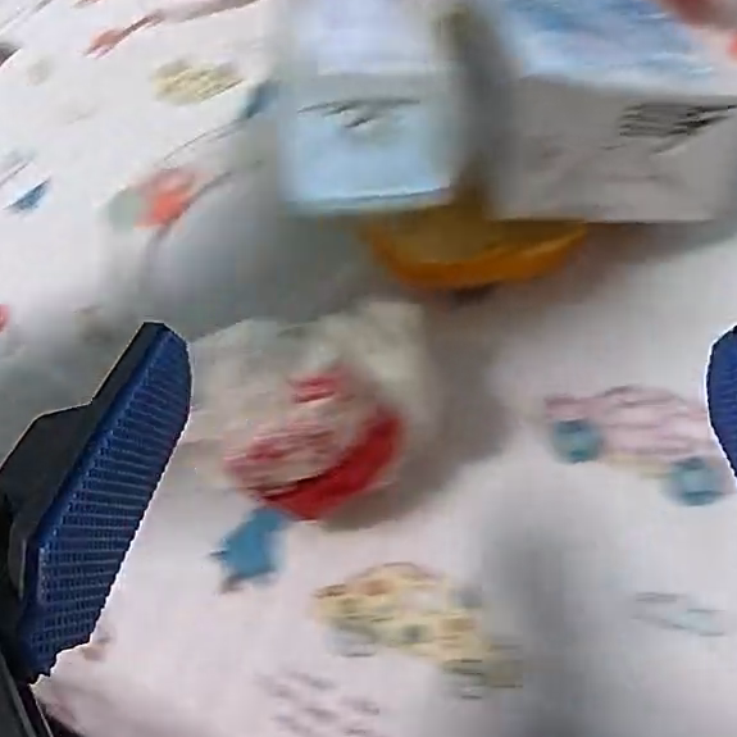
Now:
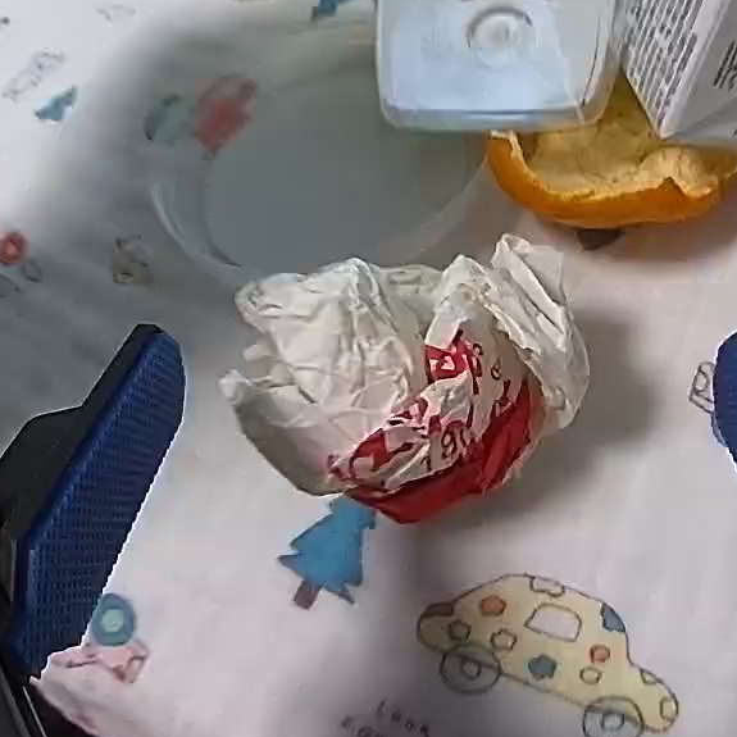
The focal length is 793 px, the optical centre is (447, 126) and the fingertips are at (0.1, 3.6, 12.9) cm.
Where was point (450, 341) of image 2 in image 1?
[317, 373]
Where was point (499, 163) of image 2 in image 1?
[376, 238]
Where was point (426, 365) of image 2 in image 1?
[295, 391]
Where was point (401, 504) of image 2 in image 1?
[295, 501]
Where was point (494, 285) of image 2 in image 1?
[360, 332]
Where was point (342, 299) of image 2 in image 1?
[235, 345]
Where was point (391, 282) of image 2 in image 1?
[280, 333]
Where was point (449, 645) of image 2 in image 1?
[341, 618]
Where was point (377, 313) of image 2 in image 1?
[259, 354]
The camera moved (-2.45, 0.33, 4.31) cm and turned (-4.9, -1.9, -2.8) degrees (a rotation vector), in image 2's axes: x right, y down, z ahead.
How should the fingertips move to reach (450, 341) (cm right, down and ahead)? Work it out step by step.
In image 1: (317, 373)
Lens distortion: small
With the camera's turn undone = (317, 373) rotated by (4.9, 1.9, 2.8) degrees = (336, 294)
Parallax in x = 336 - 450 = -114 px
Pixels from centre = 336 - 447 = -111 px
Depth = (focal length * move right - pixels from centre * move ahead) / parallax = (793 * (-2.45) - (-111) * 4.31) / (-114) = (-1942.85 - (-478.41)) / (-114) = -1464.44 / (-114) = 12.8 cm
Right of the camera = (x - centre x) * depth / focal length = (450 - 447) * 12.8 / 793 = 0.0 cm
Down from the camera = (y - centre y) * depth / focal length = (341 - 126) * 12.8 / 793 = 3.5 cm
From the fingertips = (right, down, depth) - fingertips = (0.0, 3.5, 12.8) - (0.1, 3.6, 12.9) = (-0.1, -0.1, -0.1) cm
Between the fingers? yes
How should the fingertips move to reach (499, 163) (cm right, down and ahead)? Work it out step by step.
In image 1: (376, 238)
Lens distortion: small
With the camera's turn undone = (376, 238) rotated by (4.9, 1.9, 2.8) degrees = (399, 166)
Parallax in x = 399 - 499 = -100 px
Pixels from centre = 399 - 447 = -48 px
Depth = (focal length * move right - pixels from centre * move ahead) / parallax = (793 * (-2.45) - (-48) * 4.31) / (-100) = (-1942.85 - (-206.88)) / (-100) = -1735.97 / (-100) = 17.4 cm
Right of the camera = (x - centre x) * depth / focal length = (499 - 447) * 17.4 / 793 = 1.1 cm
Down from the camera = (y - centre y) * depth / focal length = (163 - 126) * 17.4 / 793 = 0.8 cm
From the fingertips = (right, down, depth) - fingertips = (1.1, 0.8, 17.4) - (0.1, 3.6, 12.9) = (1.0, -2.8, 4.5) cm
Between the fingers? no
